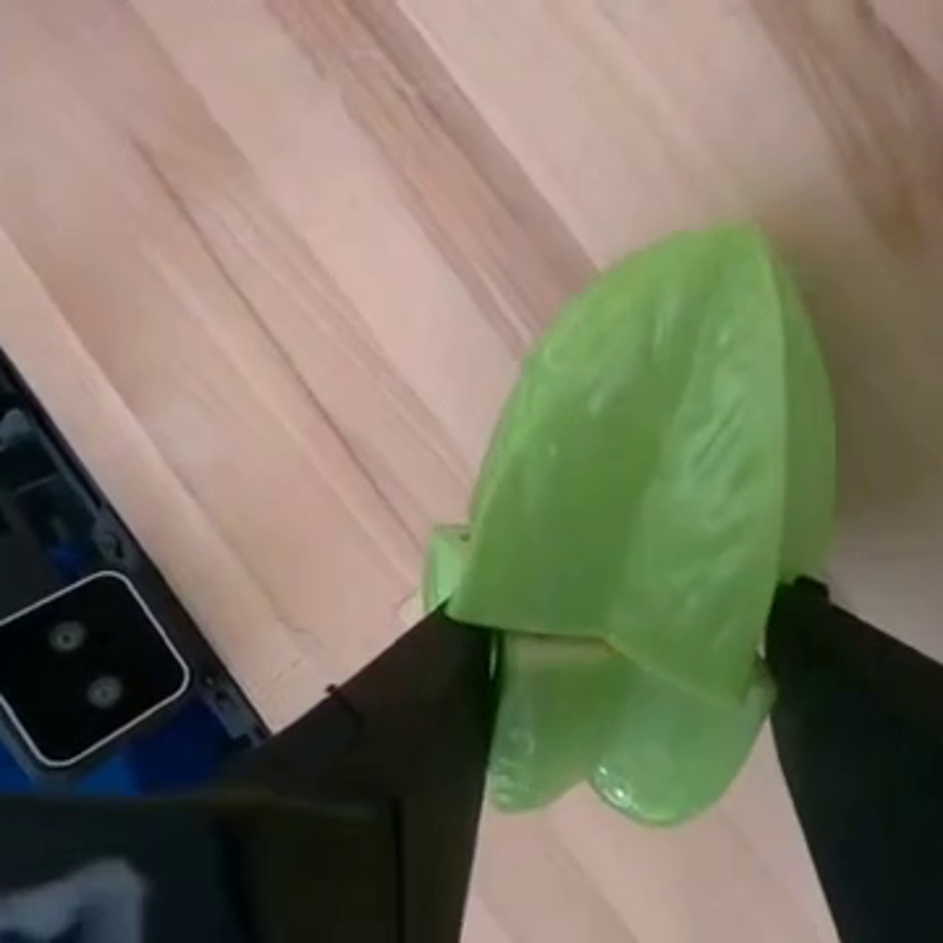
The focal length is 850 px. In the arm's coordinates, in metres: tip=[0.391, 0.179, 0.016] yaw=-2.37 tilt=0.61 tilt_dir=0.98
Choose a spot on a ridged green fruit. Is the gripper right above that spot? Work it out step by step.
Ridged green fruit: pixel (653, 512)
Where the gripper would land: (627, 620)
Gap right in the image ~ 0.005 m
Gap up in the image ~ 0.021 m
Image right, in the arm's axes = (cos(yaw), sin(yaw)) = (cos(-2.37), sin(-2.37)) = (-0.717, -0.697)
Image up, in the arm's axes = (-sin(yaw), cos(yaw)) = (0.697, -0.717)
Move = gap right * image right + gap up * image up = 0.005 * (-0.717, -0.697) + 0.021 * (0.697, -0.717) = (0.011, -0.019) m
Target = tip + move = (0.391, 0.179) + (0.011, -0.019) = (0.402, 0.160) m
Length of the move = sqrt(0.011**2 + (-0.019)**2) = 0.022 m
Lined up (within 0.02 m)? 0.022 >= 0.02, so no
